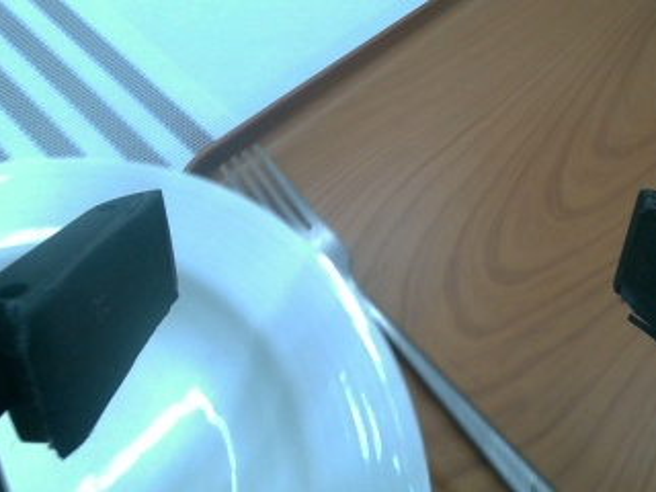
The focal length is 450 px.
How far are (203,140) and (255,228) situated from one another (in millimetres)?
75

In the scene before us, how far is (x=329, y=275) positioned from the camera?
0.144 meters

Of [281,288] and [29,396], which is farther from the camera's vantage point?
[281,288]

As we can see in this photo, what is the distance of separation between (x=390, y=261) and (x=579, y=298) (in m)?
0.079

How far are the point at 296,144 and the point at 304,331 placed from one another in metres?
0.097

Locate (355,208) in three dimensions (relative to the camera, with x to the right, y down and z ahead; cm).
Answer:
(1.2, -1.6, 18.9)

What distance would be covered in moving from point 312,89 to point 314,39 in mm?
46

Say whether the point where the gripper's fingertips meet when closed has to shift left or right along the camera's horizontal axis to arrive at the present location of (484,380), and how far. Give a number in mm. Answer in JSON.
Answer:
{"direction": "right", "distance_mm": 43}

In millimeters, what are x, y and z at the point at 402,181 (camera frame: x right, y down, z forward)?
(34, -29, 196)

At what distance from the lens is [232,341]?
14.7 cm

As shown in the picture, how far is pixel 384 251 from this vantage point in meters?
0.181

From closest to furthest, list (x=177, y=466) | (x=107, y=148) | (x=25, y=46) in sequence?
(x=177, y=466) < (x=107, y=148) < (x=25, y=46)

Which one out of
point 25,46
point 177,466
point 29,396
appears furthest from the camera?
point 25,46

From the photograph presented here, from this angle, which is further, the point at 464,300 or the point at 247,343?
the point at 464,300

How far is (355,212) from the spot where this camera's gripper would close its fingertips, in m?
0.082

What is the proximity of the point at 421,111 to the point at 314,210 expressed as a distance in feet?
0.254

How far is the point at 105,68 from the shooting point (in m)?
0.220

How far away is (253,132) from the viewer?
7.82 inches

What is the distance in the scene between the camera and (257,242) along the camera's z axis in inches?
5.90

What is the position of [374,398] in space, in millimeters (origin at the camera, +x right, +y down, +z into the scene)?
(14, 44, 128)

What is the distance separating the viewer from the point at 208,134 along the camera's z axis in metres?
0.207

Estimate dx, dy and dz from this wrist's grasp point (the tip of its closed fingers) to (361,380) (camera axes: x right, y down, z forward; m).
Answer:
(-0.004, 0.044, 0.023)

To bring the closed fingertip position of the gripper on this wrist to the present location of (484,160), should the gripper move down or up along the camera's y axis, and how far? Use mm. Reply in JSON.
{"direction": "up", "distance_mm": 35}

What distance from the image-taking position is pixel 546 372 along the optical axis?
0.527 feet

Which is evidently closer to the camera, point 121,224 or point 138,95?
point 121,224

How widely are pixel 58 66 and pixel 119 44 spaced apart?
0.030 meters

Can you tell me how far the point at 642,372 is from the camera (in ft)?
0.531
